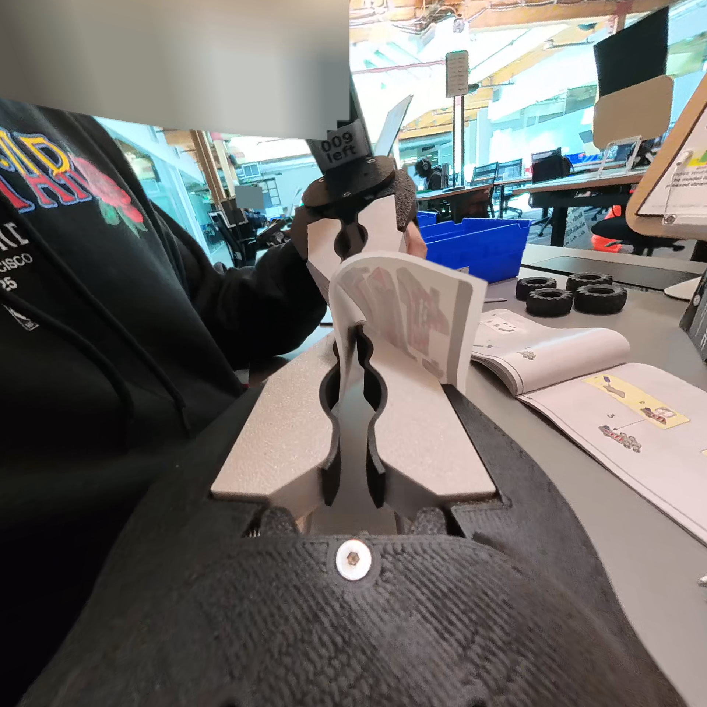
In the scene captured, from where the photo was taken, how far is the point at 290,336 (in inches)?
14.79

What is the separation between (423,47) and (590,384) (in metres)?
6.130

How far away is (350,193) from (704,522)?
28.7 cm

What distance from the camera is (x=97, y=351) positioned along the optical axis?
0.162 meters

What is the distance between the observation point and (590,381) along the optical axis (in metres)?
0.273

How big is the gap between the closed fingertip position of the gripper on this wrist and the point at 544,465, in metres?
0.177

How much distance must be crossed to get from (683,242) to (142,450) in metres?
3.085

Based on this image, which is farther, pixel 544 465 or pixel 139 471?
pixel 544 465

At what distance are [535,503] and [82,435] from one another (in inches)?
7.44

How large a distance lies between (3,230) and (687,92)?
23.457 feet

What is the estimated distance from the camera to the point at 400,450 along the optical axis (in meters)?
0.073

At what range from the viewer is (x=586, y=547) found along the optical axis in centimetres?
5.5

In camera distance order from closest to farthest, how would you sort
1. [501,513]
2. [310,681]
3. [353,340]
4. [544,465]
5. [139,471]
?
[310,681], [501,513], [353,340], [139,471], [544,465]

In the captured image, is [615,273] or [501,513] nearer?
[501,513]

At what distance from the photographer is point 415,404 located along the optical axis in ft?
0.285

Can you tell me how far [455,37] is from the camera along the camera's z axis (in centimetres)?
410.6

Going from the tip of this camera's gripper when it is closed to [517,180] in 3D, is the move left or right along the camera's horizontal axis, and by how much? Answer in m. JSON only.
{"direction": "right", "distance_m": 2.628}

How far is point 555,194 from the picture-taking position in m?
1.926

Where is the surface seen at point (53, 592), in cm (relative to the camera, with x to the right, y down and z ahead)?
(-11.6, 9.3, 11.5)

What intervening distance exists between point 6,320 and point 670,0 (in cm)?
892.5

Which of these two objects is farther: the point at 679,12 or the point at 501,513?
the point at 679,12

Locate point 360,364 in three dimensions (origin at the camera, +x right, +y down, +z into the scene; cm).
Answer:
(0.3, 0.5, 13.2)

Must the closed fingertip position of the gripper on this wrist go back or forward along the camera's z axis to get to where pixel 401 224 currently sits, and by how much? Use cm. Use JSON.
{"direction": "forward", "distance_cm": 2.2}

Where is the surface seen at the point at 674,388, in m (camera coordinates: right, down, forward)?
(0.272, 0.030, 0.251)

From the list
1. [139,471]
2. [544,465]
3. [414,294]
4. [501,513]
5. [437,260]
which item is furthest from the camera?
[437,260]

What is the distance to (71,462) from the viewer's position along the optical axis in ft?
0.445

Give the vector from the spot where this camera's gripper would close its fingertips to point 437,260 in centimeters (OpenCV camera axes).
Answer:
(14.6, -14.8, 36.4)
